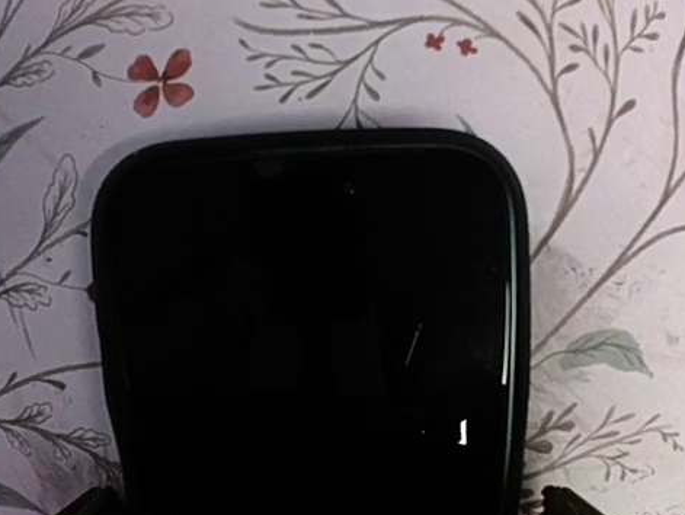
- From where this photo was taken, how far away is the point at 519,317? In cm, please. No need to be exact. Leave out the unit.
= 8
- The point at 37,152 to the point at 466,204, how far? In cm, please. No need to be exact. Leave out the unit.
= 8
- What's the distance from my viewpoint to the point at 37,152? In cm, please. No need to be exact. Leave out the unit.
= 9
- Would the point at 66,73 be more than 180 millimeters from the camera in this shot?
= No
